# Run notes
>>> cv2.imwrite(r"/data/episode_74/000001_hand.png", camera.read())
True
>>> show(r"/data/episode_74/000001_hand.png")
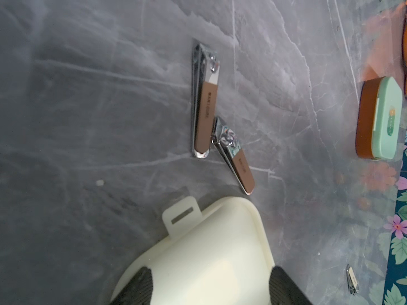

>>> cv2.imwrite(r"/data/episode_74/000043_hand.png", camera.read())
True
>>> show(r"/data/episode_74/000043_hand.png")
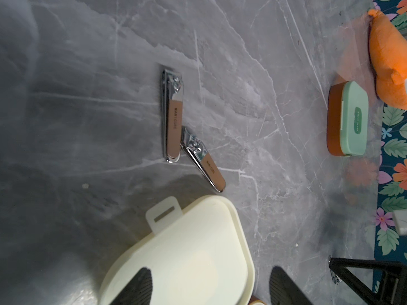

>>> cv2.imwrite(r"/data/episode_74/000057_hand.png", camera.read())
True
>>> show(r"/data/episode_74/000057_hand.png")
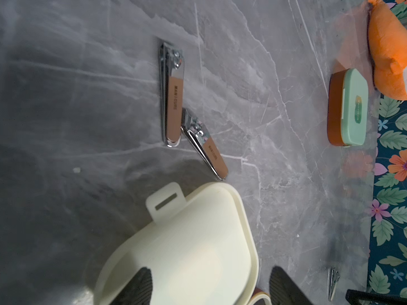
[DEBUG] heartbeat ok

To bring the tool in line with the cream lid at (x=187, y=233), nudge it left.
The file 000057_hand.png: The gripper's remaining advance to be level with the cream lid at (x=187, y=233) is 3 cm.
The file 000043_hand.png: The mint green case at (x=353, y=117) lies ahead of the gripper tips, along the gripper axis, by 24 cm.
